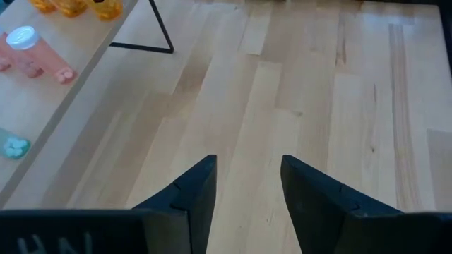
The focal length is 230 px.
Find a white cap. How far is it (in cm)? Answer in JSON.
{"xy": [22, 38], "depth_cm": 21.7}
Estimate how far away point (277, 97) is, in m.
0.406
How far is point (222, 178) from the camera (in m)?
0.350
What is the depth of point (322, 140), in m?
0.361
